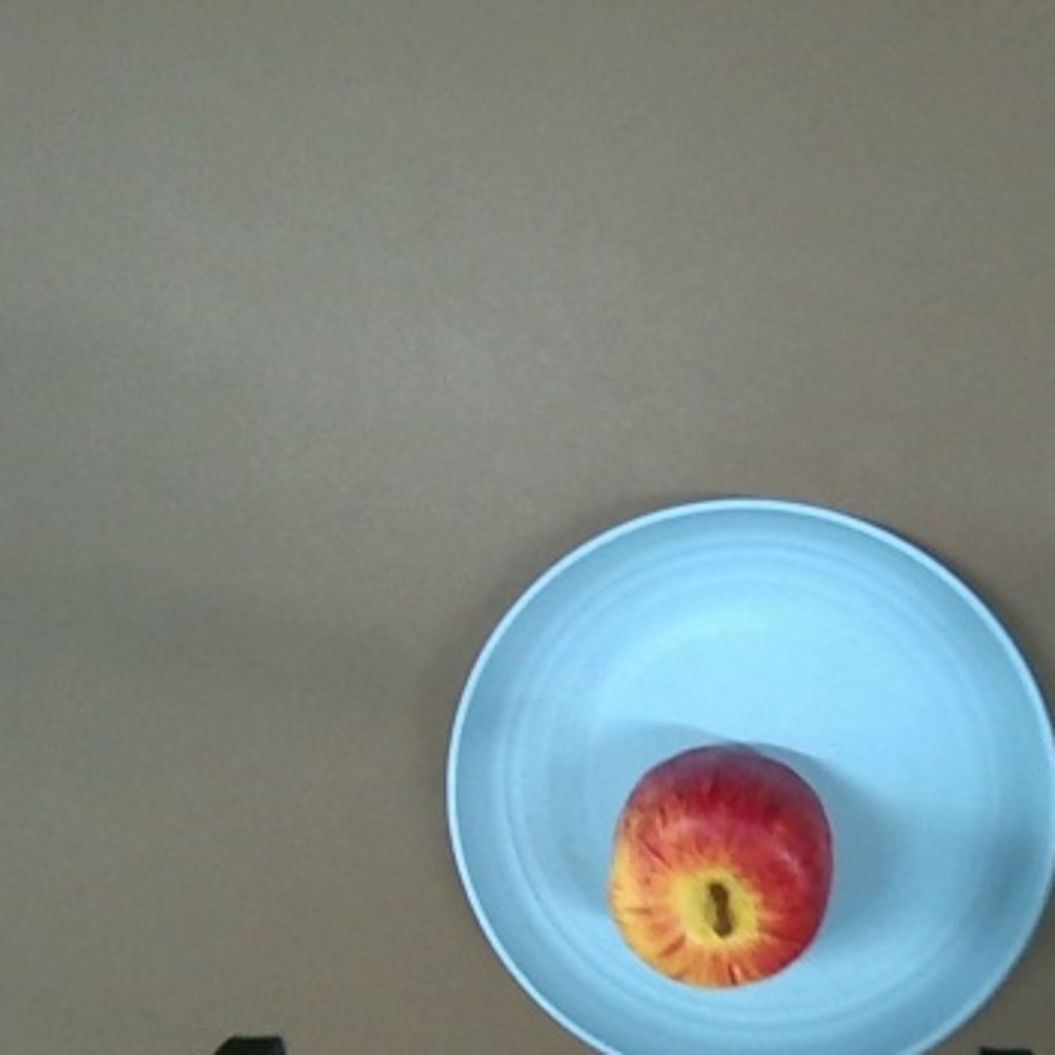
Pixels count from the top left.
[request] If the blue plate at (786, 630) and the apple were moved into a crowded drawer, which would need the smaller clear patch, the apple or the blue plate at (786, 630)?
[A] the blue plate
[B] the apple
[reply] B
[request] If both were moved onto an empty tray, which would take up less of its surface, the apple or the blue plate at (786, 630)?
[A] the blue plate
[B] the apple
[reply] B
